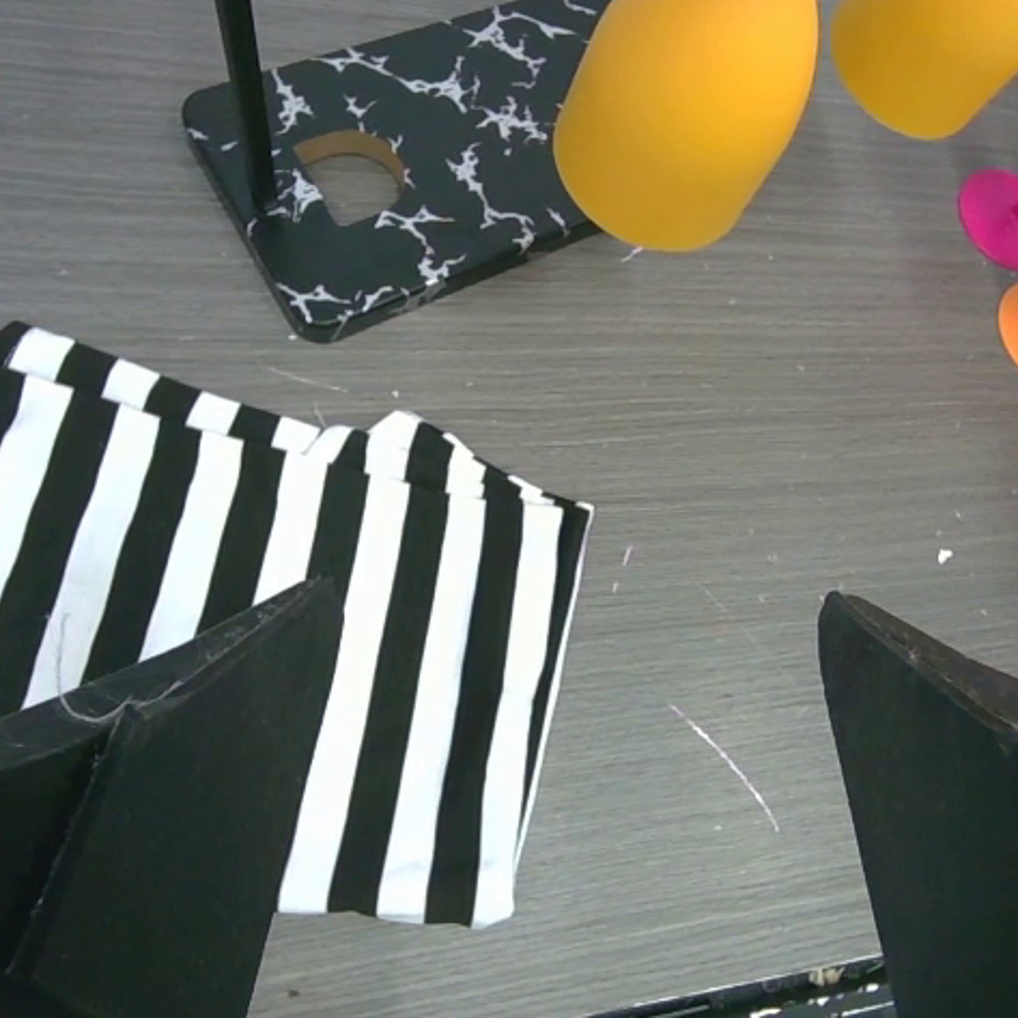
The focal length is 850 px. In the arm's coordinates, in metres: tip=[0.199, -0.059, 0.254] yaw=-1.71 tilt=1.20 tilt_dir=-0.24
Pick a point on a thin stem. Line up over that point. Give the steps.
Thin stem: pixel (261, 188)
Spot straight below the gripper: (452, 700)
Offset right in the picture ≈ -0.102 m
Offset up in the picture ≈ 0.225 m
Picture right, in the arm's axes = (cos(yaw), sin(yaw)) = (cos(-1.71), sin(-1.71)) = (-0.139, -0.990)
Picture up, in the arm's axes = (-sin(yaw), cos(yaw)) = (0.990, -0.139)
Move = offset right × picture right + offset up × picture up = -0.102 × (-0.139, -0.990) + 0.225 × (0.990, -0.139) = (0.237, 0.070) m
New position = tip + move = (0.199, -0.059) + (0.237, 0.070) = (0.436, 0.011) m
Distance to move = √(0.237² + 0.070²) = 0.247 m
Lined up already (within 0.02 m)? 0.247 ≥ 0.02, so no
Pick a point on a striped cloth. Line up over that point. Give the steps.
Striped cloth: pixel (100, 506)
Spot straight below the gripper: (452, 700)
Offset right in the picture ≈ -0.153 m
Offset up in the picture ≈ 0.076 m
Picture right, in the arm's axes = (cos(yaw), sin(yaw)) = (cos(-1.71), sin(-1.71)) = (-0.139, -0.990)
Picture up, in the arm's axes = (-sin(yaw), cos(yaw)) = (0.990, -0.139)
Move = offset right × picture right + offset up × picture up = -0.153 × (-0.139, -0.990) + 0.076 × (0.990, -0.139) = (0.097, 0.141) m
New position = tip + move = (0.199, -0.059) + (0.097, 0.141) = (0.296, 0.082) m
Distance to move = √(0.097² + 0.141²) = 0.171 m
Lined up already (within 0.02 m)? 0.171 ≥ 0.02, so no
